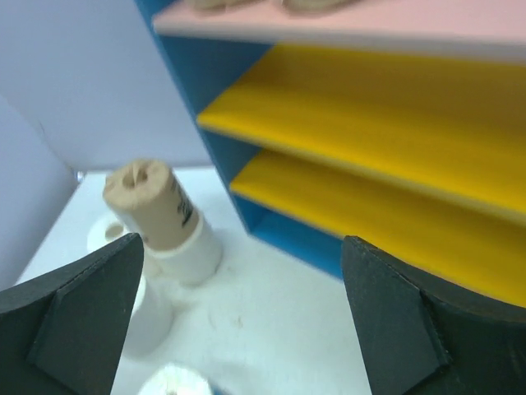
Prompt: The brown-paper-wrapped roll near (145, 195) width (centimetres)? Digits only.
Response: 9.8

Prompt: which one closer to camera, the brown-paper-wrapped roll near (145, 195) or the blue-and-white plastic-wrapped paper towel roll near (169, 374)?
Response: blue-and-white plastic-wrapped paper towel roll

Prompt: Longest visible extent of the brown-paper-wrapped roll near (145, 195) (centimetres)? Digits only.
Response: 14.4

